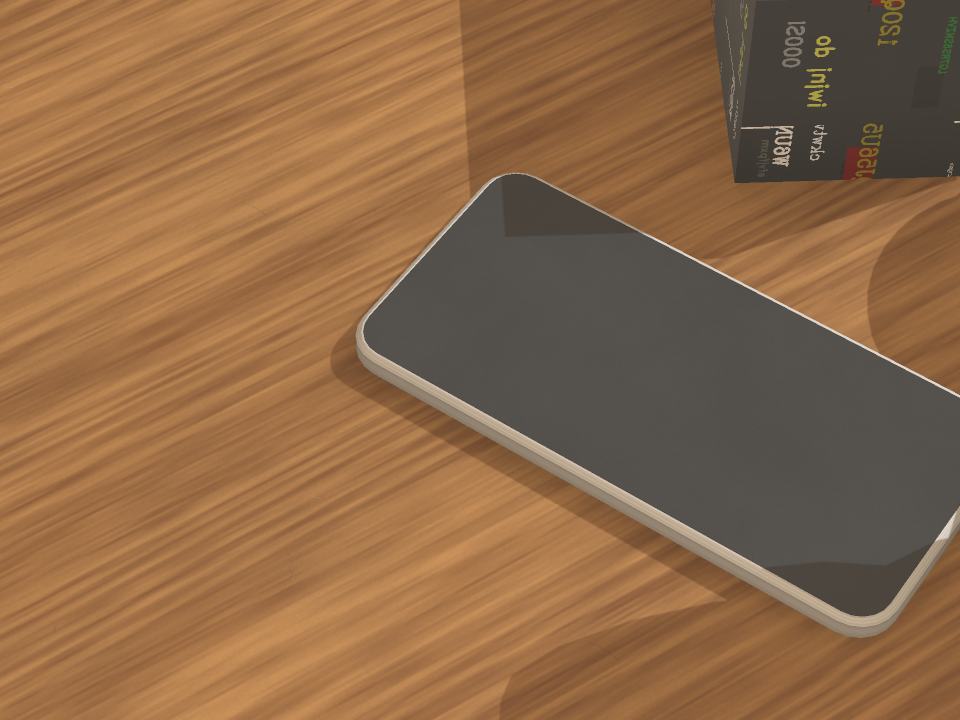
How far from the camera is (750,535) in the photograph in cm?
68.3

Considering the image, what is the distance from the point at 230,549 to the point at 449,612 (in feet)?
0.189

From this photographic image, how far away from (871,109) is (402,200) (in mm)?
130

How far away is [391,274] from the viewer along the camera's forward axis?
744 mm

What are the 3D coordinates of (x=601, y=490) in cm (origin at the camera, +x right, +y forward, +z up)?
(3.0, 69.3, -3.3)

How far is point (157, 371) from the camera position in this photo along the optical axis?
72.3 cm

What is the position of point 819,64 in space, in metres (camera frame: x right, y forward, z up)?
(0.089, 0.727, 0.078)

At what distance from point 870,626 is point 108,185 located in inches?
9.66

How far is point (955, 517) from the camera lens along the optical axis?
687 millimetres

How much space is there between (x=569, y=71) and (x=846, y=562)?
18.5cm

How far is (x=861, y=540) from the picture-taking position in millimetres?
682

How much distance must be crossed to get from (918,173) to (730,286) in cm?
7.1

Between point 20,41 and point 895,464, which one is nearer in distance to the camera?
point 895,464

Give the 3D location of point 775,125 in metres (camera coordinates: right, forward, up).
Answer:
(0.080, 0.745, 0.063)

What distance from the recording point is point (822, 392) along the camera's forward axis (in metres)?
0.710

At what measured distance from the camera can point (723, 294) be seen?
2.393ft

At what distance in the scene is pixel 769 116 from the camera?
74.2 centimetres

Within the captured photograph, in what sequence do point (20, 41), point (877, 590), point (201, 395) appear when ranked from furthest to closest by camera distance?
point (20, 41)
point (201, 395)
point (877, 590)

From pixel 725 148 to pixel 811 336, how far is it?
76mm

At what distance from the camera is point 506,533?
0.693 metres

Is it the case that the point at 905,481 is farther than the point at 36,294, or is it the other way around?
the point at 36,294

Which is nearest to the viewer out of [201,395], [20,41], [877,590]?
[877,590]
